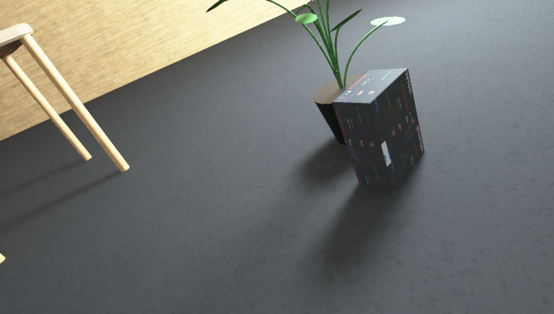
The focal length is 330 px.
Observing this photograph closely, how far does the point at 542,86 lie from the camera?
0.569 meters

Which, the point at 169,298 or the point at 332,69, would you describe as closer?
the point at 169,298

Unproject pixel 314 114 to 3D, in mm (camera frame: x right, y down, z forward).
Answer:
(95, -108, 833)

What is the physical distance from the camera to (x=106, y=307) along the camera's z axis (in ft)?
1.755

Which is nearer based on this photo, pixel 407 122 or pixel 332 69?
pixel 407 122

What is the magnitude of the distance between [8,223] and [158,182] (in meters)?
0.597

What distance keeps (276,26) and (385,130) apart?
1.900 metres

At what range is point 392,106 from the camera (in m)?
0.463

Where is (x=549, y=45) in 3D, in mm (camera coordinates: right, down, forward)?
(555, -227, 669)

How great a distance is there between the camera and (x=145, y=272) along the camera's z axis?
0.571 m

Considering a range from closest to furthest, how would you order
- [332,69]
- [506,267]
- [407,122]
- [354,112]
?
[506,267], [354,112], [407,122], [332,69]

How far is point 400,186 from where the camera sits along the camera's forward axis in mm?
502

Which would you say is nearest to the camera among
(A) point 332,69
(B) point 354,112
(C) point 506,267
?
(C) point 506,267

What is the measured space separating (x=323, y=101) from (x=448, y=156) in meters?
0.230

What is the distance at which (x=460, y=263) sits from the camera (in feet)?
1.203

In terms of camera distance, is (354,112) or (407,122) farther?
(407,122)

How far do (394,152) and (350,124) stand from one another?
0.077 meters

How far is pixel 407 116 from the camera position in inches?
19.38

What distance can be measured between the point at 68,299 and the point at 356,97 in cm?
60.8

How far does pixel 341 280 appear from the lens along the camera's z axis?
408mm

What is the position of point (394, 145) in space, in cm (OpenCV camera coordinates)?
(17.3, -1.7, 48.2)

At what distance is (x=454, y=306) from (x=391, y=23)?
0.487 meters

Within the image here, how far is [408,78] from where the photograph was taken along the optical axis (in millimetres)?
477
